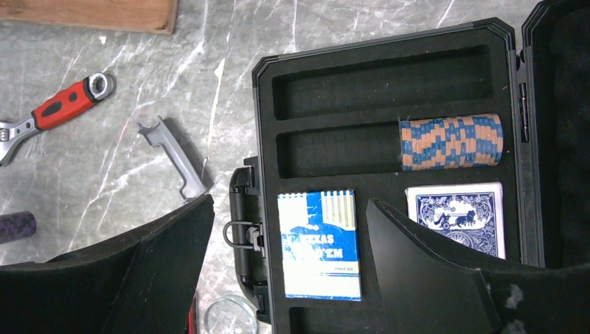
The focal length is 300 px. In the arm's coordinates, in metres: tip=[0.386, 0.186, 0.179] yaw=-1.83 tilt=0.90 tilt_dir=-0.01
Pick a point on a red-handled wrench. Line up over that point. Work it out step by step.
Red-handled wrench: at (76, 99)
Spot straight below the gripper: (332, 187)
Gap right in the image ≈ -0.336 m
Gap up in the image ≈ 0.101 m
Image right, in the arm's axes = (cos(yaw), sin(yaw)) = (cos(-1.83), sin(-1.83)) = (-0.256, -0.967)
Image up, in the arm's axes = (-sin(yaw), cos(yaw)) = (0.967, -0.256)
Move = gap right × image right + gap up × image up = -0.336 × (-0.256, -0.967) + 0.101 × (0.967, -0.256) = (0.184, 0.299) m
New position = tip + move = (0.386, 0.186) + (0.184, 0.299) = (0.570, 0.485) m
Length of the move = √(0.184² + 0.299²) = 0.351 m
Lined up already (within 0.02 m)? 0.351 ≥ 0.02, so no
